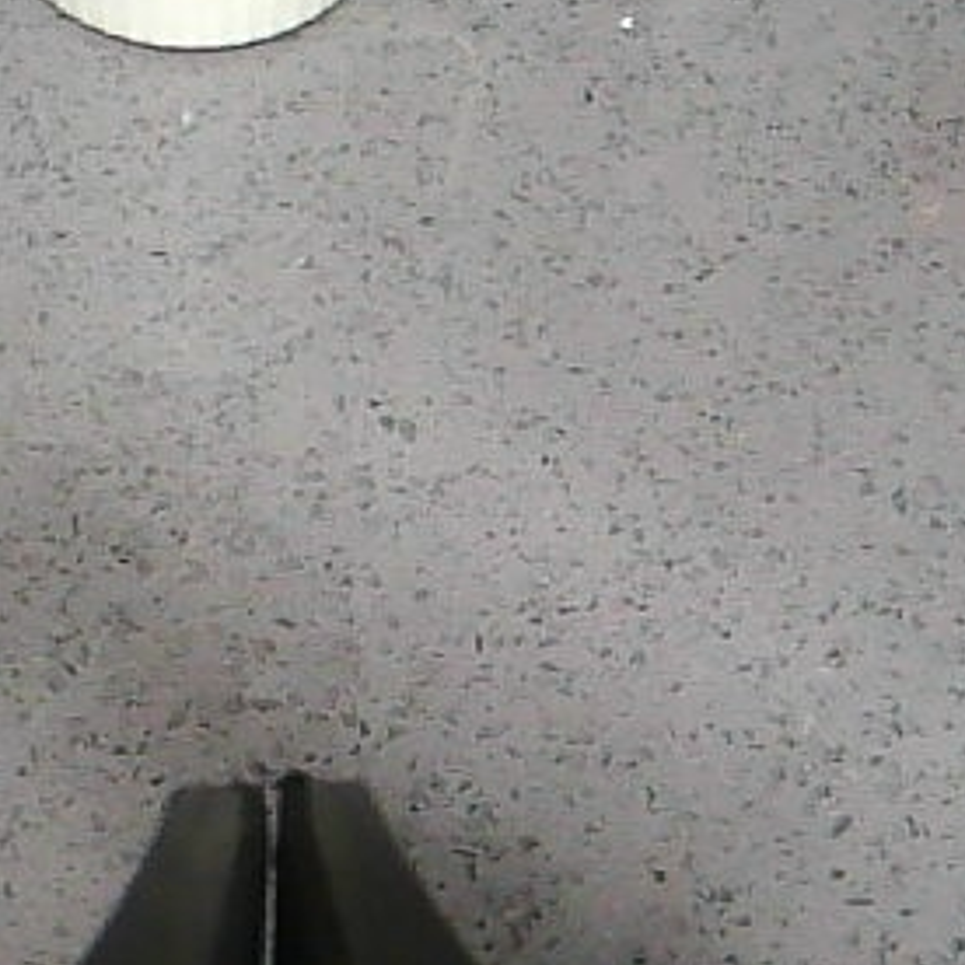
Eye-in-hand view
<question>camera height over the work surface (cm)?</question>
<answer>Approx. 23.1 centimeters</answer>
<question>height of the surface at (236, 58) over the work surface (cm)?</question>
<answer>Approx. 0.0 centimeters</answer>
